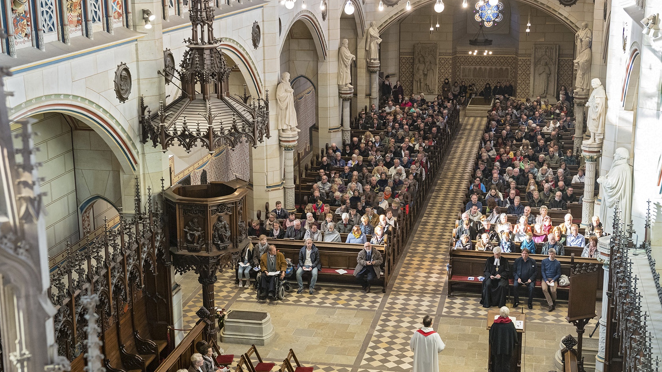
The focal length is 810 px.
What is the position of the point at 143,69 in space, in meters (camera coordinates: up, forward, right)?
(1.63, 11.40, -2.64)

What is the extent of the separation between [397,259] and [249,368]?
6.42 meters

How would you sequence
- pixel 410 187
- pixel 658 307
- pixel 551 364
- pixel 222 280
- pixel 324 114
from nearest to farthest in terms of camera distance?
pixel 658 307 < pixel 551 364 < pixel 222 280 < pixel 410 187 < pixel 324 114

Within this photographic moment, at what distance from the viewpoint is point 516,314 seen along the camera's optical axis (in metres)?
11.2

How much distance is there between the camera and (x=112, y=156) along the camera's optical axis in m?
12.0

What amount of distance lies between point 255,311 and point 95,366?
12195 mm

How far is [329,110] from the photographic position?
23434 millimetres

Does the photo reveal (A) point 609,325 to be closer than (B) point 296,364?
Yes

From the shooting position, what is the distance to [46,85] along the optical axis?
8987 millimetres

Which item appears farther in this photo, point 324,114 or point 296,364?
point 324,114

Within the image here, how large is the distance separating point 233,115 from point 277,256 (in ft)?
13.5

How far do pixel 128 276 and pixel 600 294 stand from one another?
7998 millimetres

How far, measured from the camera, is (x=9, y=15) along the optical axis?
27.7 feet

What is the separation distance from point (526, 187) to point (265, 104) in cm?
840

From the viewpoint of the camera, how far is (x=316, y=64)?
23056mm

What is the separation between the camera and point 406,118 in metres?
26.3

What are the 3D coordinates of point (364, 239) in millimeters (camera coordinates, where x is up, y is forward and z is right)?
(-1028, 15681, 648)

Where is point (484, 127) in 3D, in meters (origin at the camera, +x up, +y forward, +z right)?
(2.09, 29.15, 5.49)

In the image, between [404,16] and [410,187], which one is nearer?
[410,187]

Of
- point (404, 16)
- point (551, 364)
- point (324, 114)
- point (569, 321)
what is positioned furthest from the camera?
point (404, 16)

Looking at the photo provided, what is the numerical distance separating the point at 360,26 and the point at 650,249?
726 inches

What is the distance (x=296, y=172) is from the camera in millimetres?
22844

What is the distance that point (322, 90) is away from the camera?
76.0 feet
